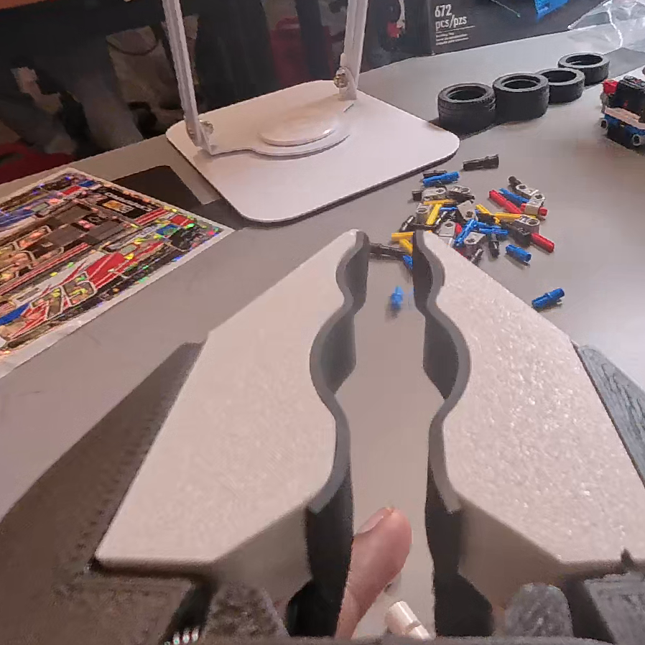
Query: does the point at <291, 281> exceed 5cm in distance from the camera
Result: Yep
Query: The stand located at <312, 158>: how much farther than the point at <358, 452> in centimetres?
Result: 19.8
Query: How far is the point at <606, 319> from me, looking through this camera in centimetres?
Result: 25.0
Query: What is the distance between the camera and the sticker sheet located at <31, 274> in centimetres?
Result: 36.9
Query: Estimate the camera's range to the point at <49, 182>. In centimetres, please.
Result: 47.2
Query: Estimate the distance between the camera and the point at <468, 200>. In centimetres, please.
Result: 33.8
